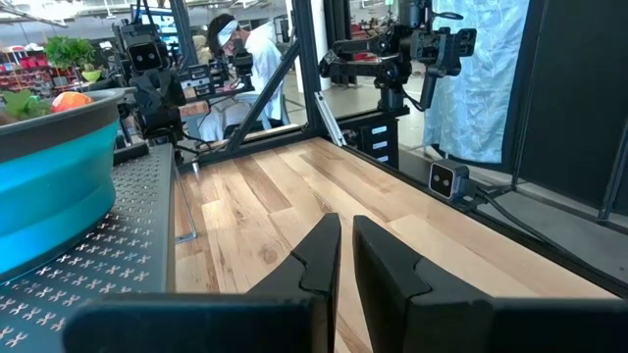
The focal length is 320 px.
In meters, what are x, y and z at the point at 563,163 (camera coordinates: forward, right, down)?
(2.181, 1.720, -0.112)

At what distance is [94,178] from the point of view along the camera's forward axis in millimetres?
199

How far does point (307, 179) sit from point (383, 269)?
0.539 metres

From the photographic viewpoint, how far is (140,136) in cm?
64.5

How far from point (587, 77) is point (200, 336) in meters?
2.552

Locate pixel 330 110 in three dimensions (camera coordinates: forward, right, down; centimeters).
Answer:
(80.7, 3.6, -17.5)

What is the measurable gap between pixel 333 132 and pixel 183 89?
0.356m

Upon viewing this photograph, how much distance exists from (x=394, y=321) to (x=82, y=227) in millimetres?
209

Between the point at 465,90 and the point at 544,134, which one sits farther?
the point at 465,90

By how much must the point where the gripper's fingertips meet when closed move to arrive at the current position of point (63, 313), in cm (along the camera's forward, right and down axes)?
(3.9, -13.0, 4.4)

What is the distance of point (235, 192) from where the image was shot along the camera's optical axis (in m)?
0.597

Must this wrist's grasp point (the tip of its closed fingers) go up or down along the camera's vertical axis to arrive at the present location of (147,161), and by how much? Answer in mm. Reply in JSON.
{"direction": "up", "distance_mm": 40}

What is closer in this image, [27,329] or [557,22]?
[27,329]

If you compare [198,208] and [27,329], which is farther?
[198,208]

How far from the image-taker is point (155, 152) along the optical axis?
1.284ft

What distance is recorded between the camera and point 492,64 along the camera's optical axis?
2473 millimetres

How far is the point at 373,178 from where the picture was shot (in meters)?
0.576

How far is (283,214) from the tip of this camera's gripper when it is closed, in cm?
39.4

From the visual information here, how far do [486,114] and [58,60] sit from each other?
3.030 m

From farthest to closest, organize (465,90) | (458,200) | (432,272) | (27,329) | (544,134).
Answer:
1. (465,90)
2. (544,134)
3. (458,200)
4. (27,329)
5. (432,272)

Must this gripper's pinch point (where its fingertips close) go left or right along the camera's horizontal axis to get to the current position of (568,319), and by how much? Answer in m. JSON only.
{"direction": "right", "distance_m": 0.018}

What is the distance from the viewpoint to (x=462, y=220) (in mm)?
421

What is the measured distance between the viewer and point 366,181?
0.566 m

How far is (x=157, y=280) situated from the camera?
0.161 metres

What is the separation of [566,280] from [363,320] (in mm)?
201

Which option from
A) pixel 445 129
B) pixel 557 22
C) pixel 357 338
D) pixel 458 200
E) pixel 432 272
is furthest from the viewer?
pixel 445 129

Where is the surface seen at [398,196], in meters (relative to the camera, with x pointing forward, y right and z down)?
(0.501, 0.131, 0.027)
